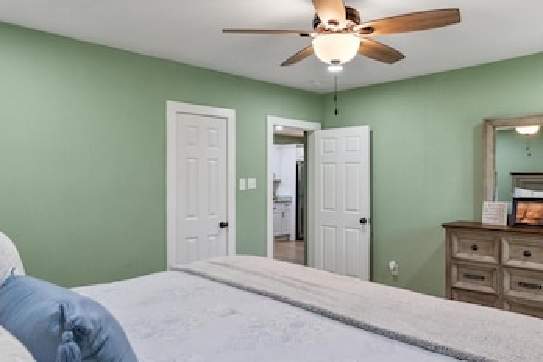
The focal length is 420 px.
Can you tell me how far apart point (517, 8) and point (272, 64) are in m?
2.01

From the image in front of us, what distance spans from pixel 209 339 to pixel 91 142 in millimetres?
2332

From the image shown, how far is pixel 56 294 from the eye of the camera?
0.91 metres

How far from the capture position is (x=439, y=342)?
1430 millimetres

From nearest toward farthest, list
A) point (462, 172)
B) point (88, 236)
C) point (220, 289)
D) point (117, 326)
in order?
point (117, 326)
point (220, 289)
point (88, 236)
point (462, 172)

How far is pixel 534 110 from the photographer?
11.9 ft

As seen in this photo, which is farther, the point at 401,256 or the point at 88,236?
the point at 401,256

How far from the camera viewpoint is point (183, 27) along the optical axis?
2.98m

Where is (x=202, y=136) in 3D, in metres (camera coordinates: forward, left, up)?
(4.06, 0.67, 0.43)

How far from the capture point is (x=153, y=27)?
2.99 metres

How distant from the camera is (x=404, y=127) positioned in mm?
4489

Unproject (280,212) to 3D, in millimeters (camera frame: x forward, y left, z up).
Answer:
(9301, -187, -704)

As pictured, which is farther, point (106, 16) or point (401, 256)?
point (401, 256)

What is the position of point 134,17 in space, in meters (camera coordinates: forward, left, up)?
(2.82, 0.92, 1.10)

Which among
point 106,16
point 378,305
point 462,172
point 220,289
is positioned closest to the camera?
point 378,305

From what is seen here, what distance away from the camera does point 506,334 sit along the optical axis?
1.48 meters

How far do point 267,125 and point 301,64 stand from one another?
89cm

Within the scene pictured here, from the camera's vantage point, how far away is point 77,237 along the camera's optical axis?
3.24 metres

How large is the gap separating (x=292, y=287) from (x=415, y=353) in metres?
0.78

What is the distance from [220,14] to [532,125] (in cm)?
279

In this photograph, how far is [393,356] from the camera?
4.55 ft

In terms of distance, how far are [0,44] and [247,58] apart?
1.86m

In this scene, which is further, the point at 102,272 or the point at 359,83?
the point at 359,83
